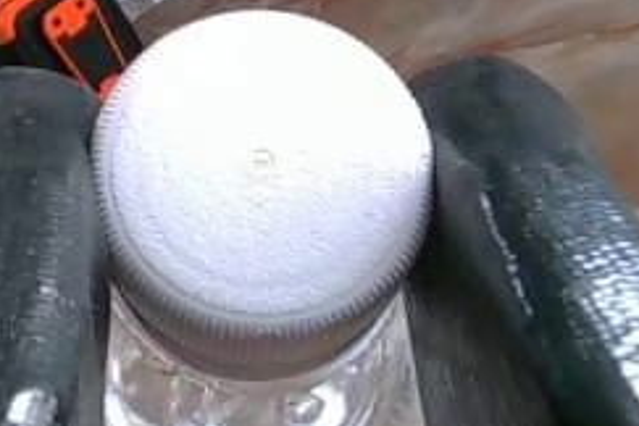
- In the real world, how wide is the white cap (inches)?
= 1.0
